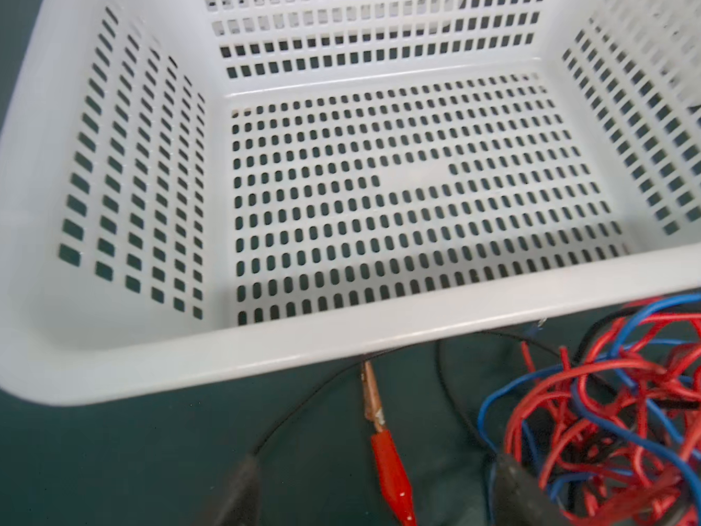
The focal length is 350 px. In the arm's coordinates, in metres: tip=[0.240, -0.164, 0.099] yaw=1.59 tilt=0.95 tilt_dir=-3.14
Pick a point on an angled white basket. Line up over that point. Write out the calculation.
Angled white basket: pixel (301, 168)
Where the gripper would land: (366, 479)
Offset right in the picture ≈ -0.045 m
Offset up in the picture ≈ 0.184 m
Picture right, in the arm's axes = (cos(yaw), sin(yaw)) = (cos(1.59), sin(1.59)) = (-0.019, 1.000)
Picture up, in the arm's axes = (-sin(yaw), cos(yaw)) = (-1.000, -0.019)
Move = offset right * picture right + offset up * picture up = -0.045 * (-0.019, 1.000) + 0.184 * (-1.000, -0.019) = (-0.183, -0.048) m
Goal = tip + move = (0.240, -0.164) + (-0.183, -0.048) = (0.057, -0.212) m
Length of the move = sqrt((-0.183)^2 + (-0.048)^2) = 0.189 m
Lined up to begin with (within 0.02 m)? 0.189 >= 0.02, so no
